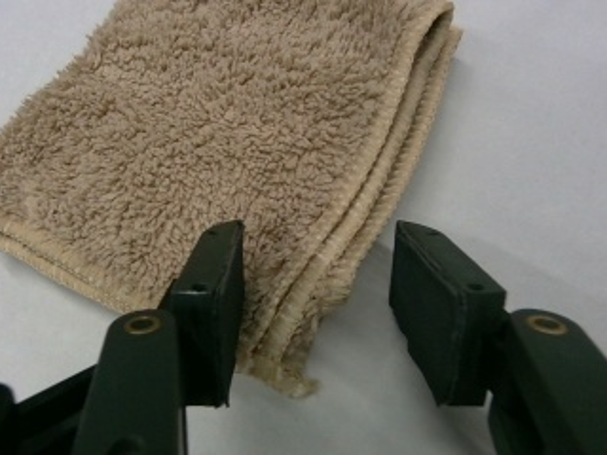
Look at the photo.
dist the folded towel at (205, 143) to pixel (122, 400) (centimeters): 7.9
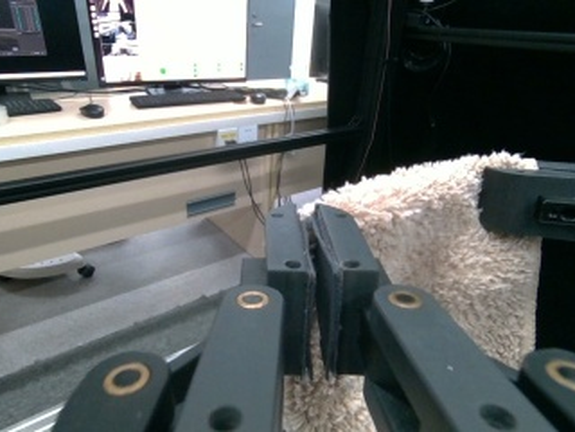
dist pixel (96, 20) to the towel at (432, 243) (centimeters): 154.1
